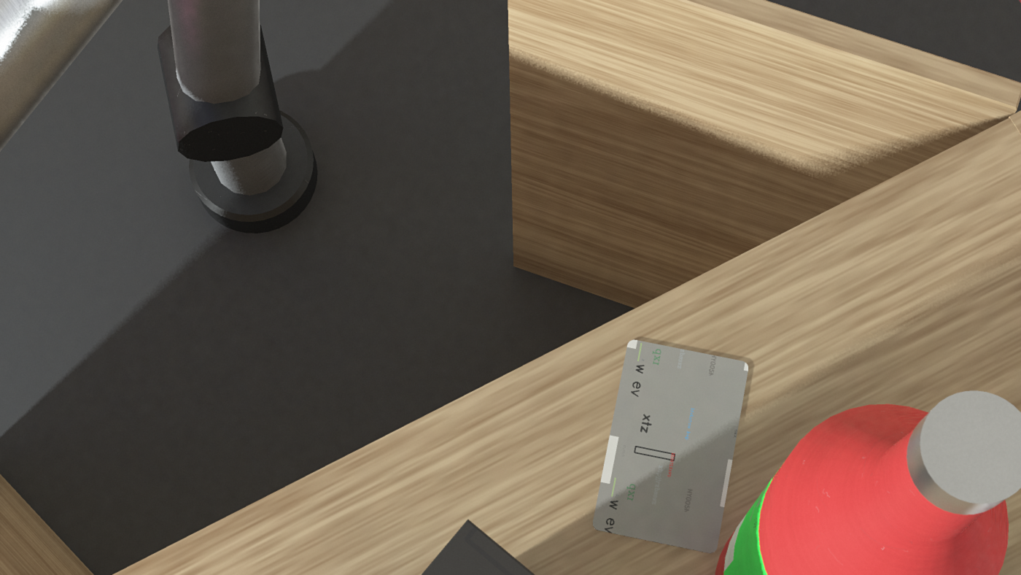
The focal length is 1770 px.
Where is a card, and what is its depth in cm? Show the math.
Pixel: (671, 446)
Opposite edges: (653, 541), (690, 351)
Size in pixels = sqrt((690 - 653)**2 + (541 - 351)**2) = 194 px
True size ~ 8.6 cm
Depth = focal length * true size / size in pixels = 1770 * 8.6 / 194 = 78.5 cm
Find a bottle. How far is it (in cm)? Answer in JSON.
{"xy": [889, 495], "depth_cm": 50.3}
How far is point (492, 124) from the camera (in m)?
1.362
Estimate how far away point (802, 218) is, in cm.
103.0
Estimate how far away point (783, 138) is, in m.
0.934
